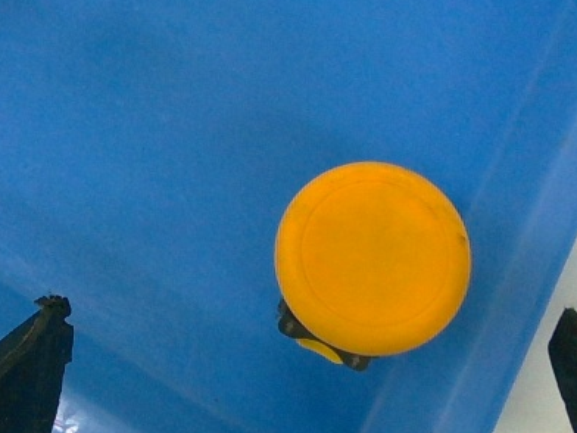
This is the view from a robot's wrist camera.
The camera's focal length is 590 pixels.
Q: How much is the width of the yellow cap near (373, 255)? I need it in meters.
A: 0.039
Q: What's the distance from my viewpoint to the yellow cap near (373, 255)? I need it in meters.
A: 0.115
